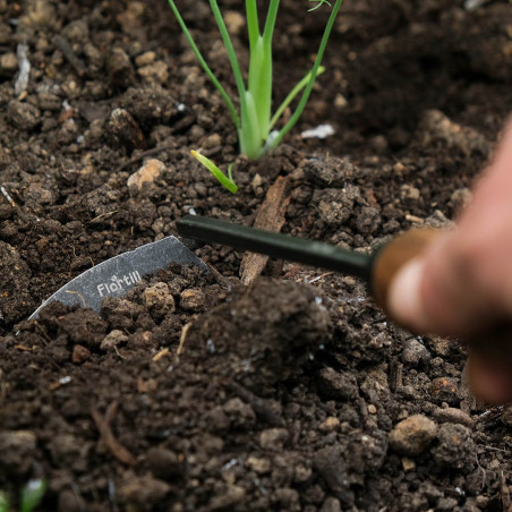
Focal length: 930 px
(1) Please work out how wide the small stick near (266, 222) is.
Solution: 1.5 centimetres.
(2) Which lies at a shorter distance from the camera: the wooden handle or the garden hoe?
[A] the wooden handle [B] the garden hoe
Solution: [A]
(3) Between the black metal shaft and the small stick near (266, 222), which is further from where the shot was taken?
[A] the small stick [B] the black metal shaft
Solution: [A]
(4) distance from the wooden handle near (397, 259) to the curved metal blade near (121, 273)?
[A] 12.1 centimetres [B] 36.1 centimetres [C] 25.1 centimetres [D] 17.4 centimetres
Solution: [D]
